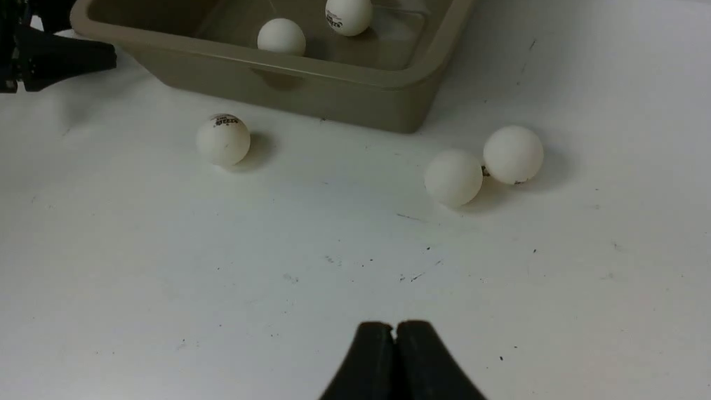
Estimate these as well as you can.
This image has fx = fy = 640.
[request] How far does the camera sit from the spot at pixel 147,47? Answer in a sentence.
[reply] It's 47.2 centimetres away.
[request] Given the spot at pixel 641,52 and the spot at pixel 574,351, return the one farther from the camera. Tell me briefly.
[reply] the spot at pixel 641,52
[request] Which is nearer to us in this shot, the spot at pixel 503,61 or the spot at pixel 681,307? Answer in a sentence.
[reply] I'd say the spot at pixel 681,307.
